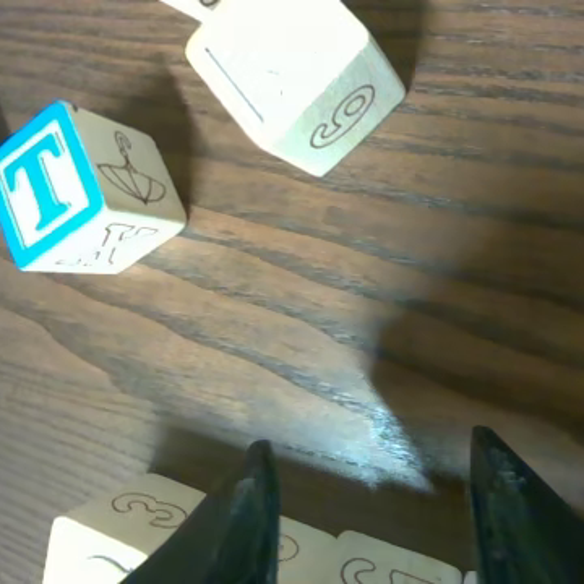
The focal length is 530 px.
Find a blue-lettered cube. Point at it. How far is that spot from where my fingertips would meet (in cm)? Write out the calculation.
Where the fingertips would meet: at (356, 482), depth ≈ 9.5 cm
Blue-lettered cube: at (88, 205), depth ≈ 11.6 cm
Ahead = object depth - fingertip depth = 11.6 - 9.5 = 2.1 cm
Right of the fingertips ≈ -6.0 cm
Down from the fingertips ≈ -5.4 cm
Total distance = √(ahead² + right² + down²) = √(2.1² + (-6.0)² + (-5.4)²) = 8.3 cm
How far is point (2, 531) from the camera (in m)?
0.17
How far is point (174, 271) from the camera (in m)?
0.14
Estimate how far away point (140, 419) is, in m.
0.15
